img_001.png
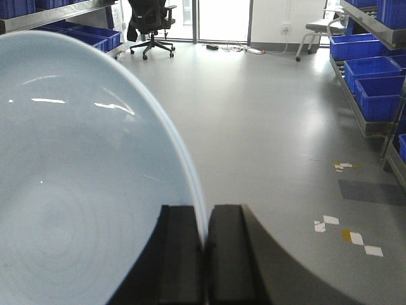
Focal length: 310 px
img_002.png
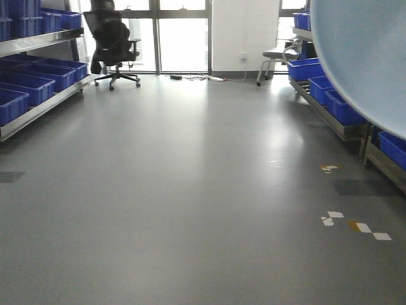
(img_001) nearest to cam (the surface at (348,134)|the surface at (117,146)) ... the surface at (117,146)
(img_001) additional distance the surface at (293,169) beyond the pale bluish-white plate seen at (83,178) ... 69.0 inches
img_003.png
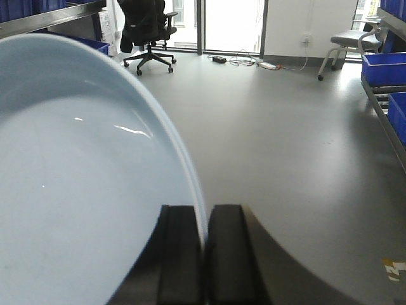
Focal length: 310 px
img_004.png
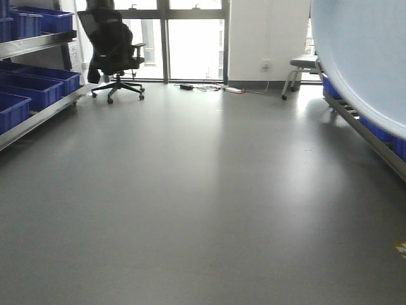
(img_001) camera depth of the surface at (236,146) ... 85.2 inches
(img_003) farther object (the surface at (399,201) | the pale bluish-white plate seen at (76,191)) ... the surface at (399,201)
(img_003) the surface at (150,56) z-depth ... 150.9 inches
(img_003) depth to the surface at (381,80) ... 100.1 inches
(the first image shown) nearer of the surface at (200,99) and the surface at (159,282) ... the surface at (159,282)
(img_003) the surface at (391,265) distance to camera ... 51.2 inches
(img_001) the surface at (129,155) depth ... 5.8 inches
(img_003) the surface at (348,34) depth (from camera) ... 130.1 inches
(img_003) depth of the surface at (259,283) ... 2.9 inches
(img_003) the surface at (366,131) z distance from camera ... 91.9 inches
